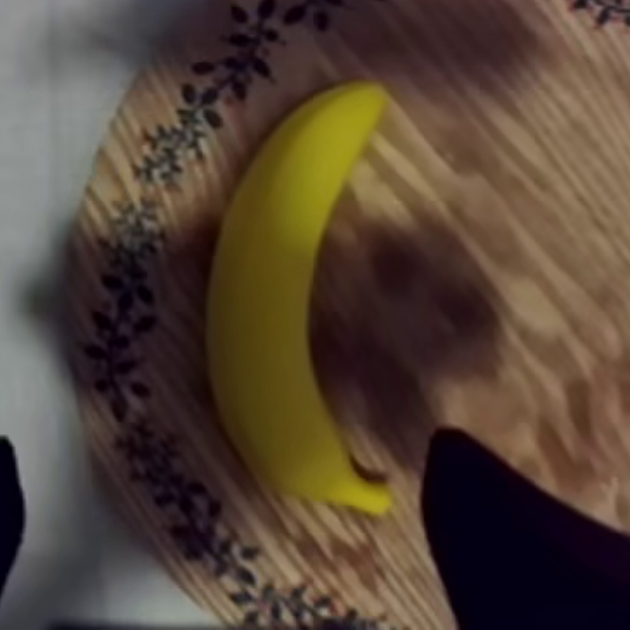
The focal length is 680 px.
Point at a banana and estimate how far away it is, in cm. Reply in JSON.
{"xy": [277, 310], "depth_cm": 20.2}
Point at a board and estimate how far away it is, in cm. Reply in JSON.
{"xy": [568, 274], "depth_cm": 23.1}
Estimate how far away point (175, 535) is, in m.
0.23
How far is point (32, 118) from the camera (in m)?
0.22
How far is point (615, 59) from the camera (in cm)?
21.7
